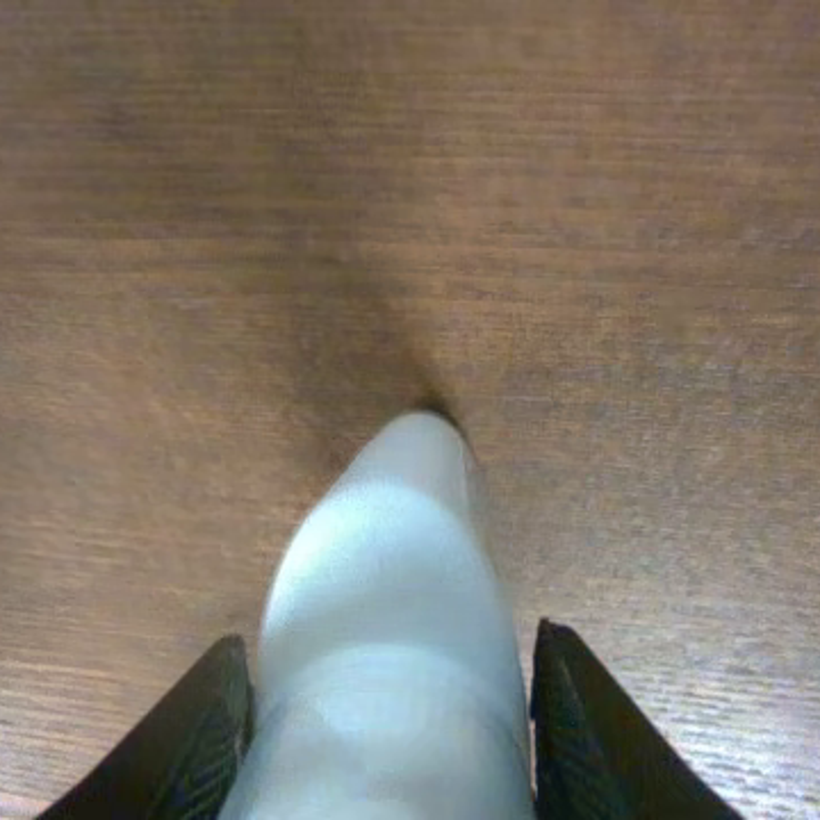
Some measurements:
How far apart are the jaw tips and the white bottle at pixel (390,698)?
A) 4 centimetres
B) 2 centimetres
B

